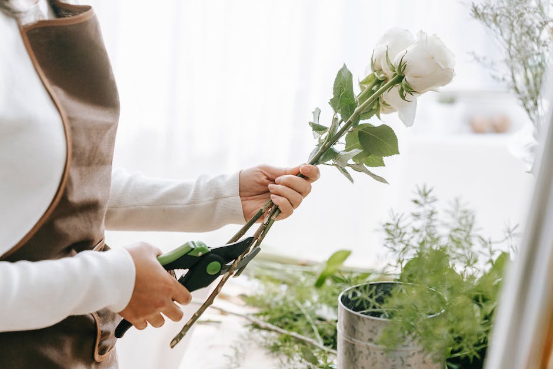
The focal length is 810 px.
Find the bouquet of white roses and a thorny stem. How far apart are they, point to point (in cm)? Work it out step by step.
Bouquet of white roses: pixel (349, 108), depth: about 99.9 cm
Thorny stem: pixel (276, 210), depth: about 106.8 cm
Difference across the image: about 15.8 cm
Depth difference = 106.8 - 99.9 = 6.9 cm
Distance = sqrt(difference across the image^2 + depth difference^2) = sqrt(15.8^2 + 6.9^2) = 17.2 cm
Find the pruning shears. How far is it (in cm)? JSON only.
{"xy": [201, 265], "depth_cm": 96.8}
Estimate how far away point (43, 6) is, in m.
0.987
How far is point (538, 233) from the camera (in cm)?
65.5
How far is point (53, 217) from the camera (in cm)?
93.0
